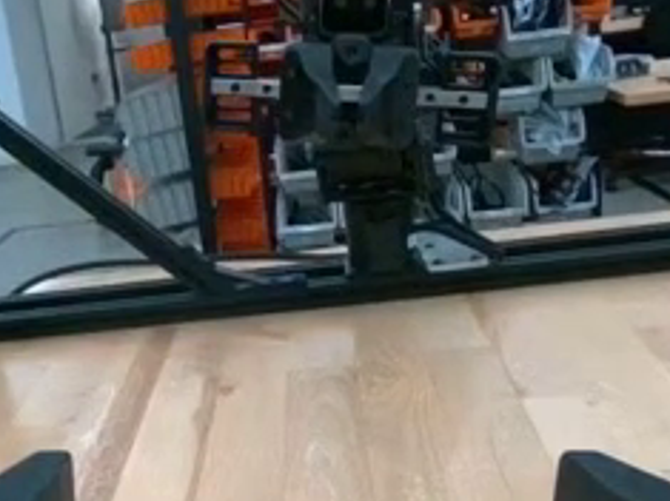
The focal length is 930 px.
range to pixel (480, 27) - 2422 millimetres
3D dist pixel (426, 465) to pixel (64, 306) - 423 millimetres
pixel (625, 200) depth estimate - 3141 millimetres
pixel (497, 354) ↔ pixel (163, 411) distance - 231 millimetres
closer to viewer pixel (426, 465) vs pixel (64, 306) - pixel (426, 465)
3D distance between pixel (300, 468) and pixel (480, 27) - 2066 millimetres
